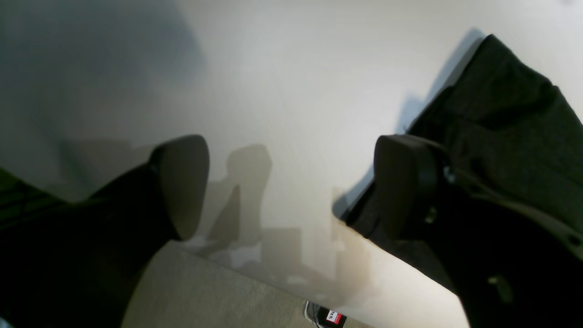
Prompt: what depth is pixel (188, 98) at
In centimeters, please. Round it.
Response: It's about 22 centimetres away.

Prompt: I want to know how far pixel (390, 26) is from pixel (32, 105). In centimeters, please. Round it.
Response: ~32 centimetres

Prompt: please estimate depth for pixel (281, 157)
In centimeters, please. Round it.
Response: Approximately 22 centimetres.

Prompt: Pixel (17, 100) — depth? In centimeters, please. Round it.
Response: Depth: 21 centimetres.

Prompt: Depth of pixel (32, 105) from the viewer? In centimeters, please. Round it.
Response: About 21 centimetres from the camera.

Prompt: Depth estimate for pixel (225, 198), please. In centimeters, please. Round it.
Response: Around 23 centimetres.

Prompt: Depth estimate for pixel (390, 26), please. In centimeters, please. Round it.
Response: That's 22 centimetres.

